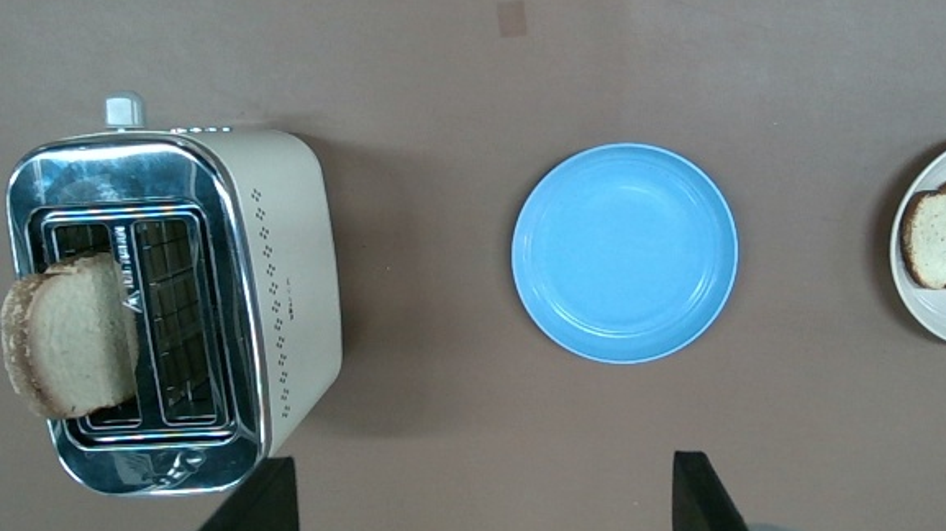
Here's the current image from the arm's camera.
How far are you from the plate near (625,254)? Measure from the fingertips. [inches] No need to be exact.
17 inches
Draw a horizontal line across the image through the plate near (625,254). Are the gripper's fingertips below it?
yes
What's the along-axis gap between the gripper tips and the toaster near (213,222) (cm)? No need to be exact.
24 centimeters
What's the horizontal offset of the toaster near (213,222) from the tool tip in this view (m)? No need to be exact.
left: 0.19 meters
